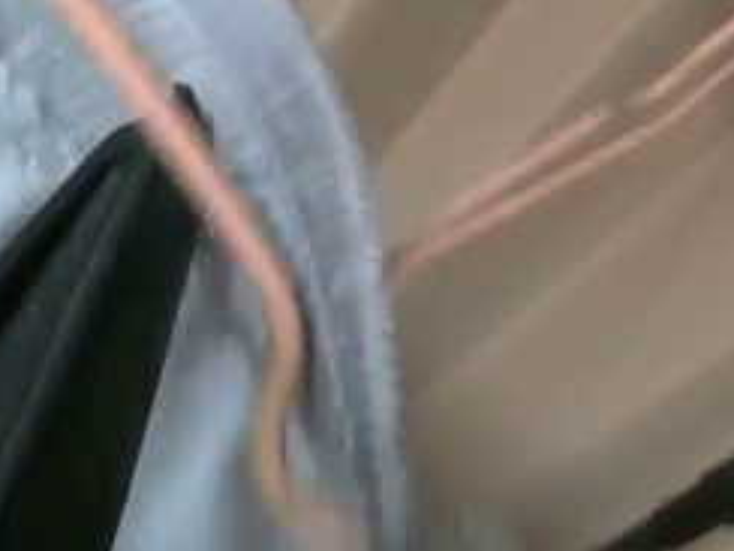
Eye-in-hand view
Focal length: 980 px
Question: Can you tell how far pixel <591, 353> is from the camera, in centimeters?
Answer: Looks like 84.2 centimeters.

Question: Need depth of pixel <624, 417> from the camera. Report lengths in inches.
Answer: 33.7 inches or so.

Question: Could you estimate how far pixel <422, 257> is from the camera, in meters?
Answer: Close to 0.869 meters.

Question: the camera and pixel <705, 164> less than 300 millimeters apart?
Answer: Nope.

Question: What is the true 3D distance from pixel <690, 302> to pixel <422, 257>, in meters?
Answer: ~0.237 meters

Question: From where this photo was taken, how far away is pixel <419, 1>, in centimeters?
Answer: Its depth is about 76.7 centimeters.

